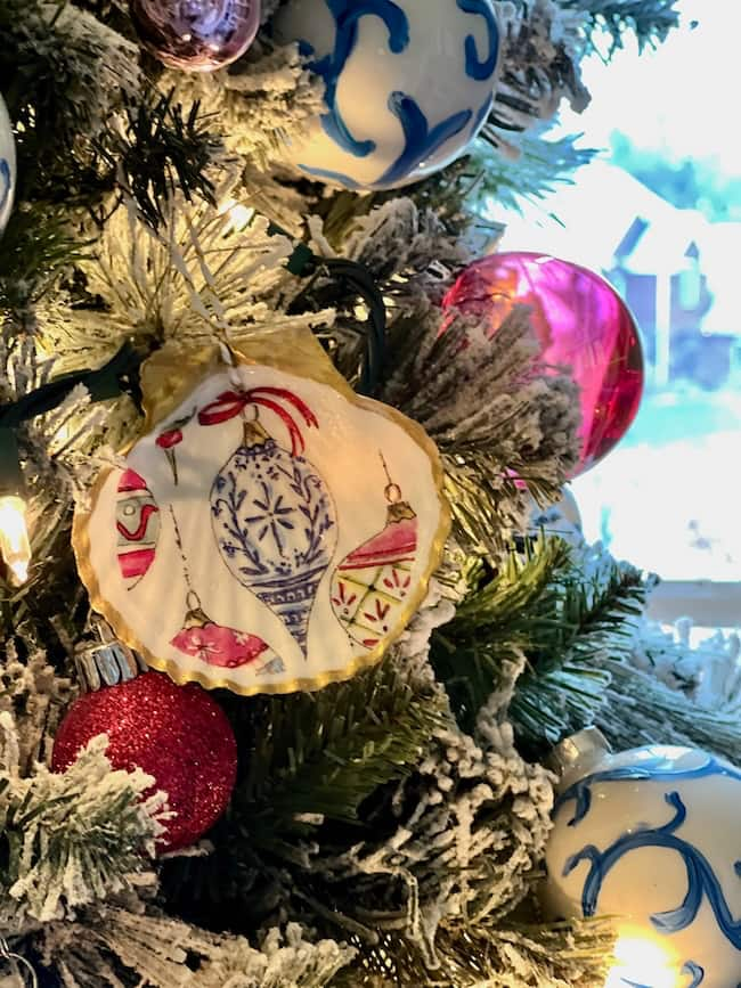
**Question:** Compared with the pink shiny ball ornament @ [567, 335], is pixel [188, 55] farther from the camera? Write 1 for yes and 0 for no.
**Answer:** 0

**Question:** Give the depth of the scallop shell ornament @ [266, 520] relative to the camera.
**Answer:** 43.6 cm from the camera.

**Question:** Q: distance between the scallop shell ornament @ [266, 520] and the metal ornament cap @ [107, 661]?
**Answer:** I'd say 5.7 cm.

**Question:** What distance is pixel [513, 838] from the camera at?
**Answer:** 49.0 cm.

